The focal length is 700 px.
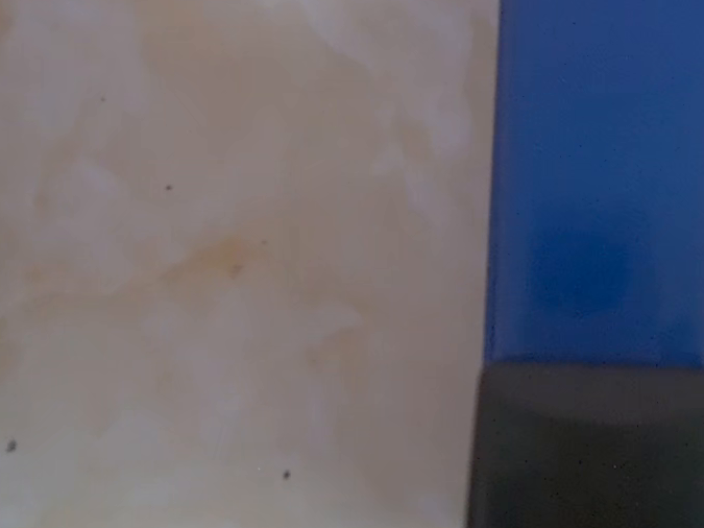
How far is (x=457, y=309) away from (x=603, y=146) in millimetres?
58

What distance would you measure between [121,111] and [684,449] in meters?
0.112

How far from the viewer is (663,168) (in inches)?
2.62

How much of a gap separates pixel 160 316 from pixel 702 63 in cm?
10.6

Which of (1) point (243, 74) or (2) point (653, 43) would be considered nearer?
(2) point (653, 43)

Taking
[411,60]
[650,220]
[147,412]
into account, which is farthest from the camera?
[147,412]

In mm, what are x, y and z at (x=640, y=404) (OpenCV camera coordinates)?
(27, 13, 63)

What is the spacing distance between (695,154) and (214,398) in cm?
10.0

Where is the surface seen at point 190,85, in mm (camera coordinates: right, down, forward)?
(-25, -29, 134)

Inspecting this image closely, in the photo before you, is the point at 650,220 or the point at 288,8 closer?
the point at 650,220

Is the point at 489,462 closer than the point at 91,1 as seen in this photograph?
Yes

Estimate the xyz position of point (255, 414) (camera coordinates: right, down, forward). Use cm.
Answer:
(-1.5, 2.5, 13.9)

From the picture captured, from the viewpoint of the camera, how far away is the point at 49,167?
14.6cm

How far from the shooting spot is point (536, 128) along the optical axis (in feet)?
0.232

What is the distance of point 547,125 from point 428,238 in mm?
54

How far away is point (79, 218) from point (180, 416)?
3.7cm

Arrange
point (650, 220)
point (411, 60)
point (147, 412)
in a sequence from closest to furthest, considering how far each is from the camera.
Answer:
point (650, 220)
point (411, 60)
point (147, 412)

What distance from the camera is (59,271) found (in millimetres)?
148

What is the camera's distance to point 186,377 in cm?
14.2

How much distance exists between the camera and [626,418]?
6.3 cm

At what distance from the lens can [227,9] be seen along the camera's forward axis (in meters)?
0.130

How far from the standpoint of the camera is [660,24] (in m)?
0.067

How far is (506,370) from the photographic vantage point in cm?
6.9
